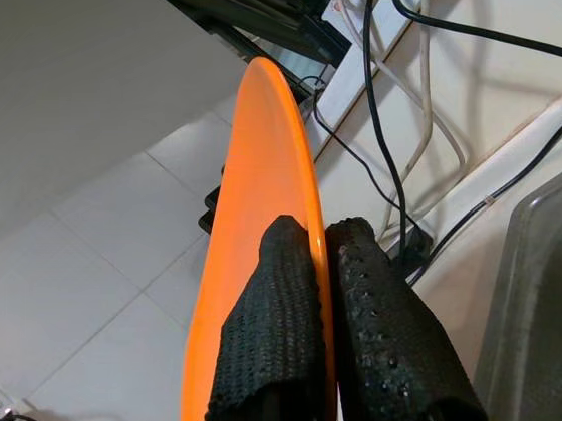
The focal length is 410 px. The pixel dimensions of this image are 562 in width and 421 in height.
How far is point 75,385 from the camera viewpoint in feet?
2.658

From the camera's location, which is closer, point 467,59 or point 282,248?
point 282,248

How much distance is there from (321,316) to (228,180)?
17.0 centimetres

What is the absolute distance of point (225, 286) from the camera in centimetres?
24.5

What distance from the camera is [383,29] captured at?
402mm

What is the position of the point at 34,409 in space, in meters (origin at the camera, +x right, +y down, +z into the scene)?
(-0.468, 0.379, 0.776)

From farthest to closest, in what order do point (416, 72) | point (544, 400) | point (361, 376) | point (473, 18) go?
point (416, 72) → point (473, 18) → point (544, 400) → point (361, 376)

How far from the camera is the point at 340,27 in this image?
48.9 centimetres

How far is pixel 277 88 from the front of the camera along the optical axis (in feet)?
0.377

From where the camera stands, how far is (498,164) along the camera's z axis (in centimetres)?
44.6

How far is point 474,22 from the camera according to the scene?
15.08 inches

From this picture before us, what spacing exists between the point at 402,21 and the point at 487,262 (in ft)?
0.832

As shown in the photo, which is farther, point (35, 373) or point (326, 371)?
point (35, 373)

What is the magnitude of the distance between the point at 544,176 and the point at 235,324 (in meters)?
0.418

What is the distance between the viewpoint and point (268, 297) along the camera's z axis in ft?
0.219

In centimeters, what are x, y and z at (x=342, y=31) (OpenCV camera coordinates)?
(7.8, -22.6, 48.9)

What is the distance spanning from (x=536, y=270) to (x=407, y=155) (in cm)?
23.2

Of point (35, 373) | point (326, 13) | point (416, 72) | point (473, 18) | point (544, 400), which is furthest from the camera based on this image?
point (35, 373)

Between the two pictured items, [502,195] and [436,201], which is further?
[436,201]

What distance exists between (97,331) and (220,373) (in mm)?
916

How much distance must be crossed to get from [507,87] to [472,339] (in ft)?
0.860

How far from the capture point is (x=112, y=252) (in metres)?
0.936

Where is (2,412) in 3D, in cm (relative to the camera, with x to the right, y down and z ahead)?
(-51.8, 37.6, 76.3)
